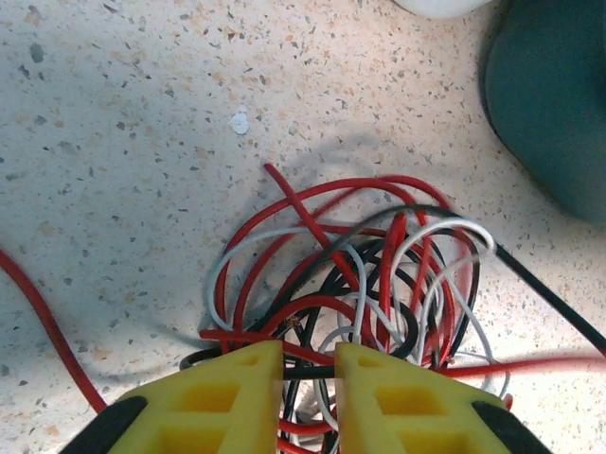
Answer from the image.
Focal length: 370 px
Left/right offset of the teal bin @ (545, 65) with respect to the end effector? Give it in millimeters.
Around 100 millimeters to the right.
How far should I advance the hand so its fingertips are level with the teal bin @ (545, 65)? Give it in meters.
0.103 meters or so.
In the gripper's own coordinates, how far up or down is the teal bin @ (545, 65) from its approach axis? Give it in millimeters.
Go 63 millimeters up.
